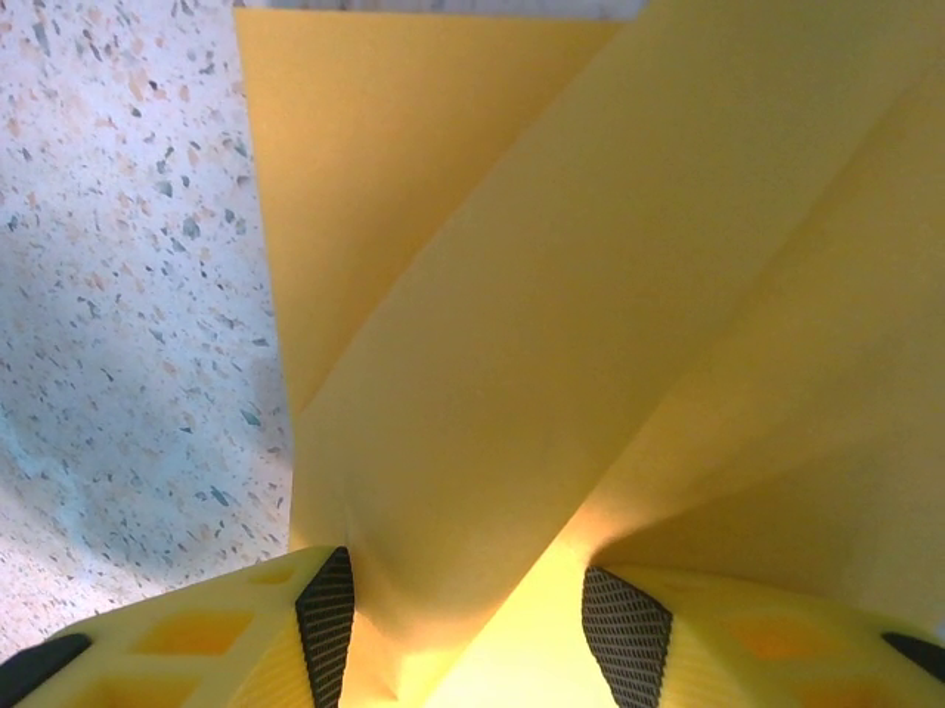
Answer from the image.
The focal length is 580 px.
> I need to know whether the paper seen at (561, 325) is less than 80mm from the hand's fingertips.
Yes.
